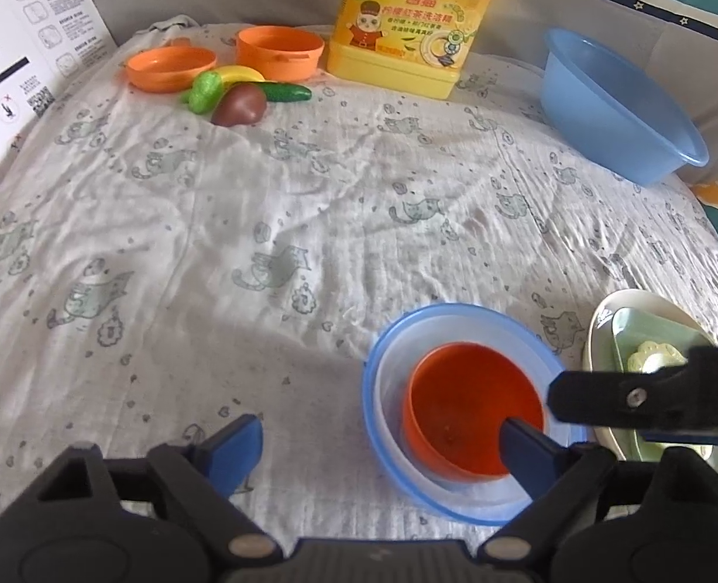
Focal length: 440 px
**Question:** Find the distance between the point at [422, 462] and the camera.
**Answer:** approximately 15 cm

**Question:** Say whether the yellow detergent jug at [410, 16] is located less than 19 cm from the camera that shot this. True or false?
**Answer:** false

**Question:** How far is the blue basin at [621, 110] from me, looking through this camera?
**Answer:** approximately 38 cm

